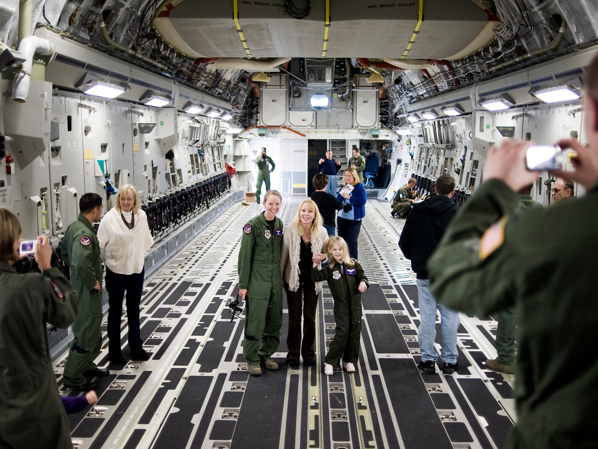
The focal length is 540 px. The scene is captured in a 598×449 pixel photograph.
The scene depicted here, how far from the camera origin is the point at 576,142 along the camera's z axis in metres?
1.32

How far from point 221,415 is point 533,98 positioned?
21.8ft

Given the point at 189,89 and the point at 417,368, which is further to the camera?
the point at 189,89

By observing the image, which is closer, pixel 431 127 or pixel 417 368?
pixel 417 368

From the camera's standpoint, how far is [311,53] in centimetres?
856

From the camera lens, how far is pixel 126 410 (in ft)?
15.2

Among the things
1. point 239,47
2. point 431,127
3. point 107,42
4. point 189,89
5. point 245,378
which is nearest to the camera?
point 245,378

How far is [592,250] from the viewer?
1139mm

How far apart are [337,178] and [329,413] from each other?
53.1 ft

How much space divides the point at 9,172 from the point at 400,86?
13038mm

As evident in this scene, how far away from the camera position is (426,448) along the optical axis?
4.09 metres

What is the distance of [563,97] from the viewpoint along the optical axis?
684 centimetres

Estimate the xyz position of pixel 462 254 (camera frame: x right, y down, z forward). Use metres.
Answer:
(0.39, 0.07, 1.31)

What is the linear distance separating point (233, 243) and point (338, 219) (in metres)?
4.02

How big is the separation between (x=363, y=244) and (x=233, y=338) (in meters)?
6.08

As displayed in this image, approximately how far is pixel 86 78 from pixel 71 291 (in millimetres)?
5001

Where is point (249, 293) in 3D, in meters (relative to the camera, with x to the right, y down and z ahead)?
(-0.48, 0.68, 5.29)

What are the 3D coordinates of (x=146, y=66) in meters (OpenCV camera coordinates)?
(-2.57, -2.66, 9.14)

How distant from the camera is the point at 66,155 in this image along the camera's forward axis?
702 cm

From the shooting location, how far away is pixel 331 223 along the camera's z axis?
8402 mm

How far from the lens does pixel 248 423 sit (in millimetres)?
4439

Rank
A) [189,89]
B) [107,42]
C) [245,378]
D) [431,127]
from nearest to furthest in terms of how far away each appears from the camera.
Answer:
[245,378]
[107,42]
[189,89]
[431,127]

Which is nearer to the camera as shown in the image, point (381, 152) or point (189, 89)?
point (189, 89)
